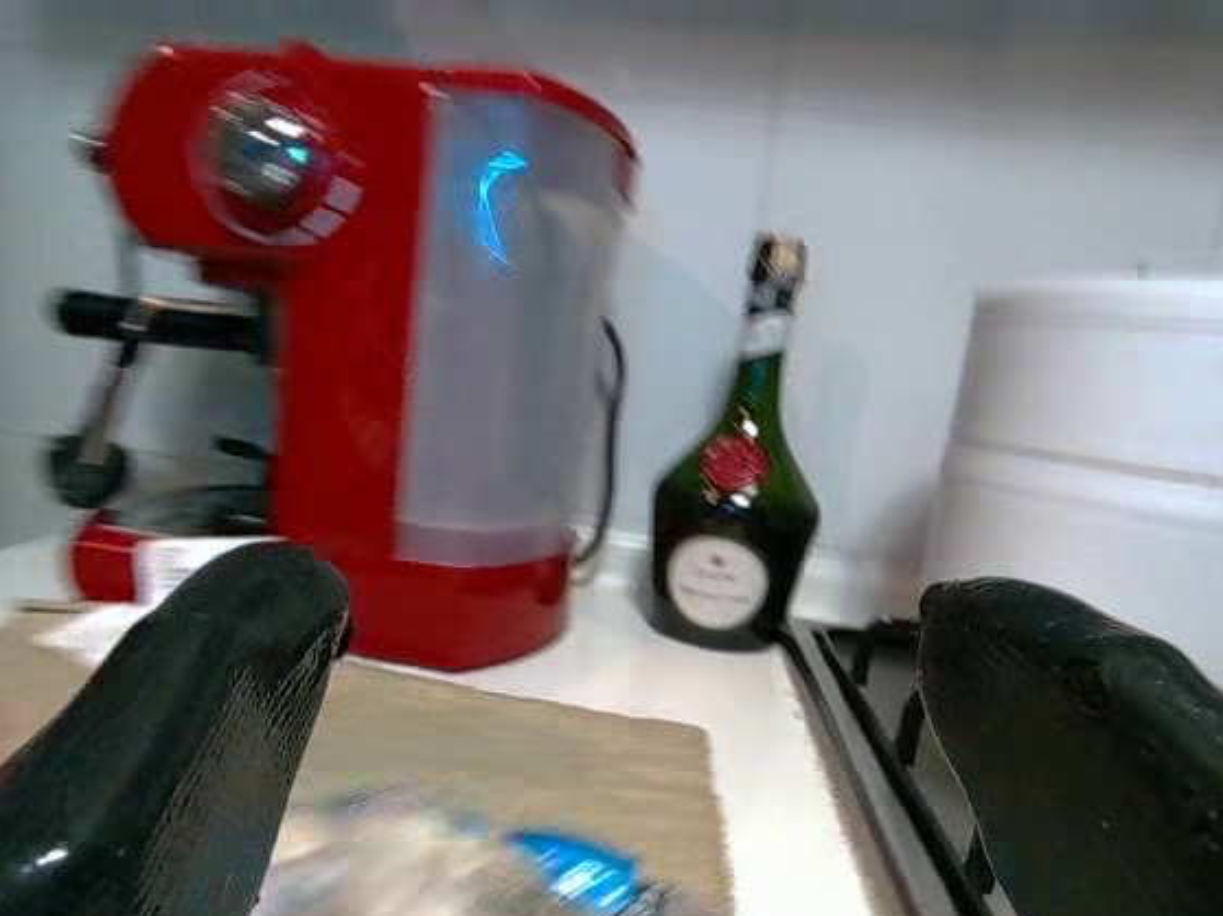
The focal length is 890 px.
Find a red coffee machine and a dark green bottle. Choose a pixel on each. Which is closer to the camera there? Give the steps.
Red coffee machine: pixel (415, 220), depth ≈ 41.0 cm
Dark green bottle: pixel (737, 513), depth ≈ 51.4 cm
Depths: 41.0 < 51.4
Closer to the camera: red coffee machine
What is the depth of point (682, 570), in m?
0.518
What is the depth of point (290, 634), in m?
0.082
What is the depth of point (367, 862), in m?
0.189
